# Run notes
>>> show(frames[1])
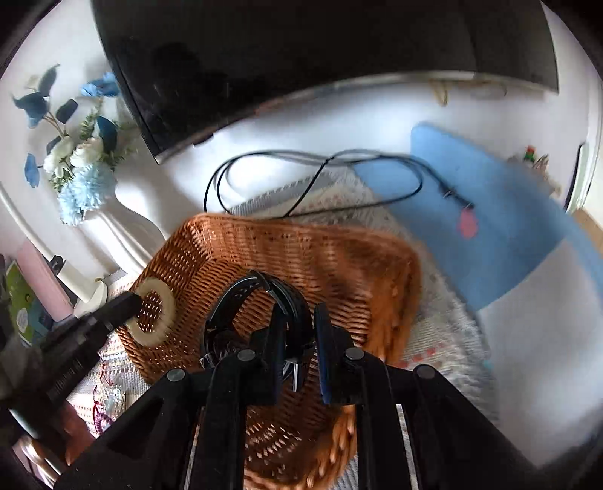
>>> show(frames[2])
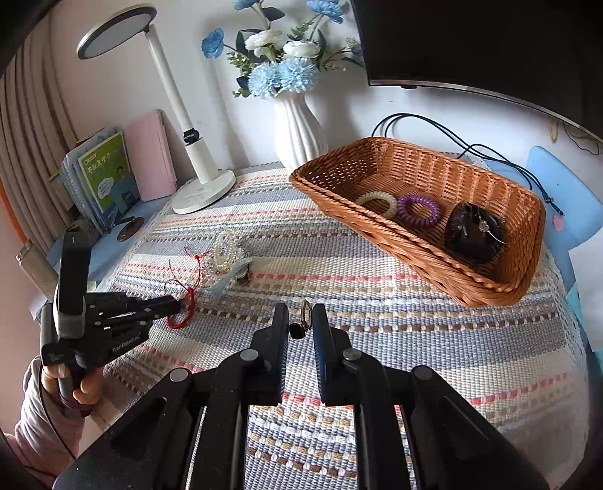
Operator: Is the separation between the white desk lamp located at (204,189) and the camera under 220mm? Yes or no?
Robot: No.
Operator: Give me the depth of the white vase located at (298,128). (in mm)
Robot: Looks like 348mm.
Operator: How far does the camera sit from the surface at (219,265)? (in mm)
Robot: Close to 287mm.
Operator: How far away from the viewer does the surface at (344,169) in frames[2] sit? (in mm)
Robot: Its depth is about 326mm.
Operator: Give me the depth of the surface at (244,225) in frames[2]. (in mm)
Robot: Estimated at 352mm.
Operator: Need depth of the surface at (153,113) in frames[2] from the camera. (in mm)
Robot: 450mm from the camera.
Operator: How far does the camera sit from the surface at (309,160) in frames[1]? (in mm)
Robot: That's 378mm.
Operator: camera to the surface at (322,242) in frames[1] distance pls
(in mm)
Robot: Looks like 200mm.
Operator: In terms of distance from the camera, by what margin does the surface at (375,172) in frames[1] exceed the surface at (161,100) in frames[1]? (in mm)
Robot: My estimate is 180mm.
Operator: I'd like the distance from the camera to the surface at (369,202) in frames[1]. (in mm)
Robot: About 307mm from the camera.
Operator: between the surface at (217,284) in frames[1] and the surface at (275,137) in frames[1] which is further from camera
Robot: The more distant is the surface at (275,137) in frames[1].
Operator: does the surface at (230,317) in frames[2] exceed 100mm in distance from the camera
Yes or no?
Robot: Yes.
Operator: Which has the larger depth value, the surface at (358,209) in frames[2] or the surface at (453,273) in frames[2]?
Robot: That would be the surface at (358,209) in frames[2].
